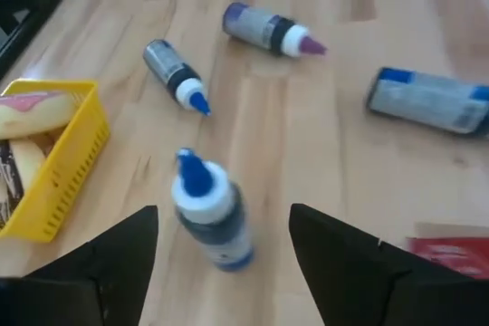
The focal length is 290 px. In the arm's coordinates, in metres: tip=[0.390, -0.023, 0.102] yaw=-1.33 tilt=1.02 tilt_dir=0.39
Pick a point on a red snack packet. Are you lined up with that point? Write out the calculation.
Red snack packet: at (459, 253)
Going straight down, the gripper lands at: (258, 292)
Offset right in the image ≈ 0.117 m
Offset up in the image ≈ 0.009 m
Image right, in the arm's axes = (cos(yaw), sin(yaw)) = (cos(-1.33), sin(-1.33)) = (0.238, -0.971)
Image up, in the arm's axes = (-sin(yaw), cos(yaw)) = (0.971, 0.238)
Move = offset right · image right + offset up · image up = 0.117 · (0.238, -0.971) + 0.009 · (0.971, 0.238) = (0.037, -0.111) m
New position = tip + move = (0.390, -0.023) + (0.037, -0.111) = (0.427, -0.134) m
Distance to move = √(0.037² + (-0.111)²) = 0.117 m
Lined up (within 0.02 m)? 0.117 ≥ 0.02, so no
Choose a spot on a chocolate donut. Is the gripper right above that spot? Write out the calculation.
Chocolate donut: at (11, 158)
Going straight down, the gripper lands at: (258, 292)
Offset right in the image ≈ -0.171 m
Offset up in the image ≈ 0.090 m
Image right, in the arm's axes = (cos(yaw), sin(yaw)) = (cos(-1.33), sin(-1.33)) = (0.238, -0.971)
Image up, in the arm's axes = (-sin(yaw), cos(yaw)) = (0.971, 0.238)
Move = offset right · image right + offset up · image up = -0.171 · (0.238, -0.971) + 0.090 · (0.971, 0.238) = (0.047, 0.187) m
New position = tip + move = (0.390, -0.023) + (0.047, 0.187) = (0.437, 0.164) m
Distance to move = √(0.047² + 0.187²) = 0.193 m
Lined up (within 0.02 m)? 0.193 ≥ 0.02, so no
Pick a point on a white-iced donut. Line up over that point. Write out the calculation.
White-iced donut: at (16, 116)
Going straight down, the gripper lands at: (258, 292)
Offset right in the image ≈ -0.154 m
Offset up in the image ≈ 0.108 m
Image right, in the arm's axes = (cos(yaw), sin(yaw)) = (cos(-1.33), sin(-1.33)) = (0.238, -0.971)
Image up, in the arm's axes = (-sin(yaw), cos(yaw)) = (0.971, 0.238)
Move = offset right · image right + offset up · image up = -0.154 · (0.238, -0.971) + 0.108 · (0.971, 0.238) = (0.068, 0.175) m
New position = tip + move = (0.390, -0.023) + (0.068, 0.175) = (0.458, 0.152) m
Distance to move = √(0.068² + 0.175²) = 0.188 m
Already lined up (within 0.02 m)? 0.188 ≥ 0.02, so no
